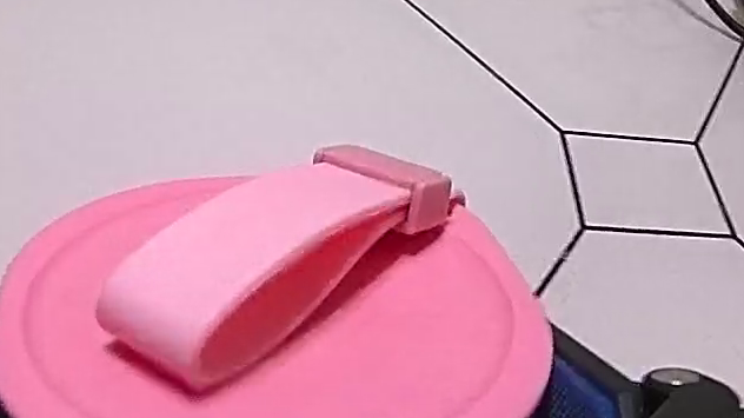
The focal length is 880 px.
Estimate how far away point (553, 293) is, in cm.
19.3
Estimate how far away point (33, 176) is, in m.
0.230
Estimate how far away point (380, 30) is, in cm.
29.8
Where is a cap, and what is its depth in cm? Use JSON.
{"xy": [267, 356], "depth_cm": 11.7}
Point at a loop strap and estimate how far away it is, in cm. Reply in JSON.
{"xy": [267, 261], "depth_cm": 11.8}
